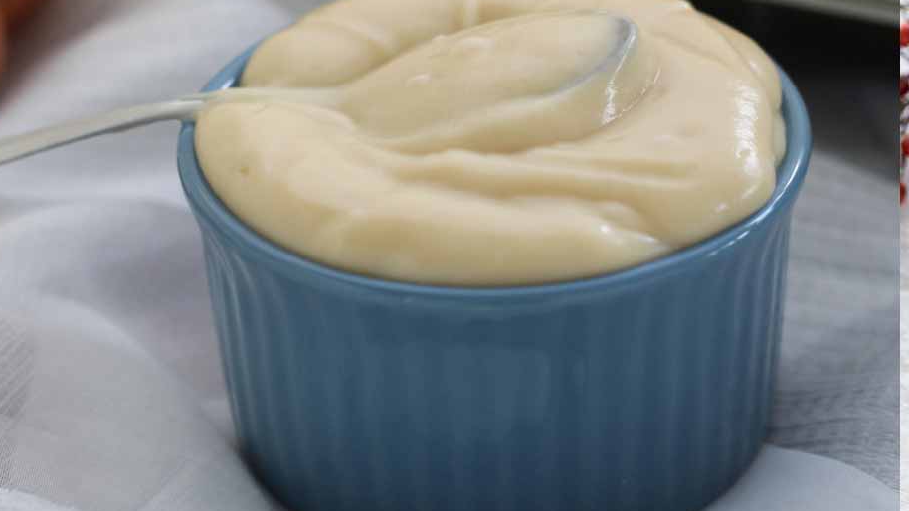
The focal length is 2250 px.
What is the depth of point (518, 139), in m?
0.292
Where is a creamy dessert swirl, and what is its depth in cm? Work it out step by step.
Pixel: (496, 131)
Edges: (195, 141), (778, 117)
Span in pixels = sqrt((778 - 195)^2 + (141 - 117)^2) = 583 px
Actual span ≈ 7.6 cm
Depth = focal length * actual span / span in pixels = 2250 * 7.6 / 583 = 29.3 cm
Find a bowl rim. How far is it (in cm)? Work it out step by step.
Pixel: (501, 296)
Edges: (200, 215), (783, 215)
Span in pixels = 783 - 200 = 583 px
Actual span ≈ 7.5 cm
Depth = focal length * actual span / span in pixels = 2250 * 7.5 / 583 = 28.9 cm
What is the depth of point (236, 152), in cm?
29.8
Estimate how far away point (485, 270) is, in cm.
27.8
